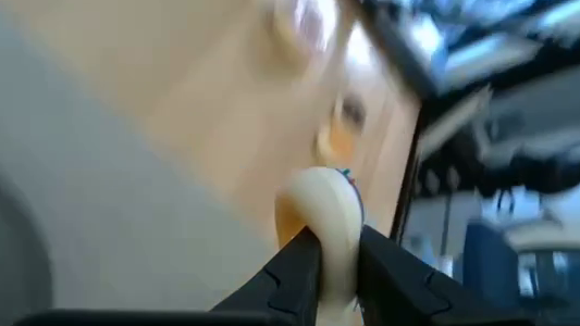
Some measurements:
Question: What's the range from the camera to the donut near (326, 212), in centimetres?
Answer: 9.2 cm from the camera.

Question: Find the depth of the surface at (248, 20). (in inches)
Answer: The depth is 15.0 in.

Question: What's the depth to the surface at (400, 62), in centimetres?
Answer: Depth: 61.8 cm.

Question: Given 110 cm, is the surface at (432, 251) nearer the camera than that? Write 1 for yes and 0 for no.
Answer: 0

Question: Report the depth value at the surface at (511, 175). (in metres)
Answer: 0.714 m.

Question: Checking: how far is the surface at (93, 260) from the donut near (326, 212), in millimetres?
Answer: Just about 198 mm.

